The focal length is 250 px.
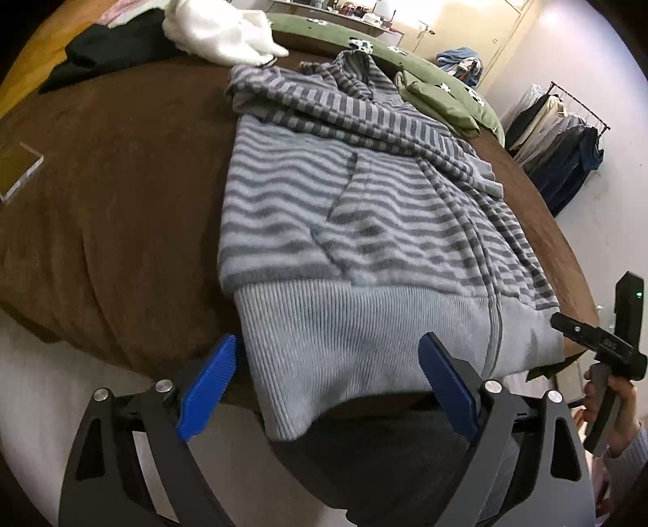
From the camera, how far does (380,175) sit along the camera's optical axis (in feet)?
0.725

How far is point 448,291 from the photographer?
15.3cm

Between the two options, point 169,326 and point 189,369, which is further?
point 169,326

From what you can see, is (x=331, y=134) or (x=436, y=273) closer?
(x=436, y=273)

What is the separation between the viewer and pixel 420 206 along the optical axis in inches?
8.30

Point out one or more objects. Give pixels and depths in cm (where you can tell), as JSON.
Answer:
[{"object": "brown bed cover", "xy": [101, 182]}, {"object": "grey striped zip hoodie", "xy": [364, 194], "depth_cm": 18.9}, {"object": "clothes rack", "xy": [558, 142]}, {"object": "white garment", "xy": [227, 32]}]

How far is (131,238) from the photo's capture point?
0.119m

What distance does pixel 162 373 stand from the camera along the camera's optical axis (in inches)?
4.05

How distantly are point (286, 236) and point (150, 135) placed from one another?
205 millimetres

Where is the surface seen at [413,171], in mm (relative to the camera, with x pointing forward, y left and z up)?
(253, -99, 109)

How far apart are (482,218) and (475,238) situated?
102 millimetres

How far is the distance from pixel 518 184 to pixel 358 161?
26.64 inches

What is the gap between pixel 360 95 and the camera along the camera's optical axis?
39.9 centimetres

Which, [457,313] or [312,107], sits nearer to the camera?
[457,313]

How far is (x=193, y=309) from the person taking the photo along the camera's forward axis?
0.116 m

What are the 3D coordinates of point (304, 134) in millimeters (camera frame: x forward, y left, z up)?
(233, 22, 139)

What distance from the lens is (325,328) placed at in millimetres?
110

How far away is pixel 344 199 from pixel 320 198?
0.066 feet
